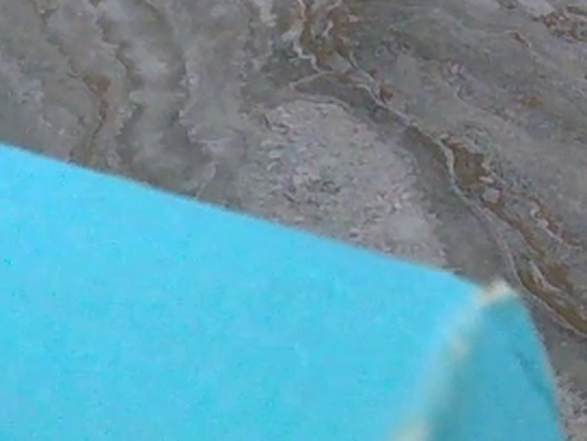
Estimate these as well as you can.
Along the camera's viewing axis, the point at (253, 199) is 24 cm out.
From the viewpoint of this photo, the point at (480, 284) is 21 cm away.
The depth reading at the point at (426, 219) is 23 cm.
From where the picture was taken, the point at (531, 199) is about 24 cm away.
